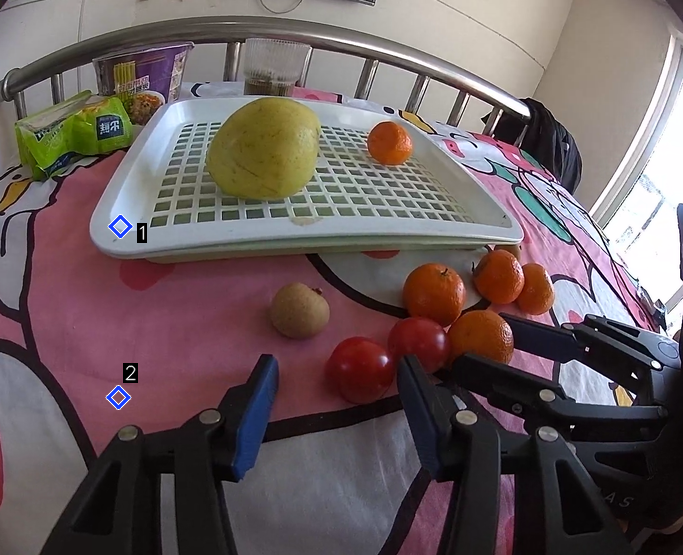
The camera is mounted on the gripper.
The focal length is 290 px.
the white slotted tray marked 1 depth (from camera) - 11.8 cm
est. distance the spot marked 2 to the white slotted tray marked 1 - 8.6 cm
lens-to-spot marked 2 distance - 9.1 cm
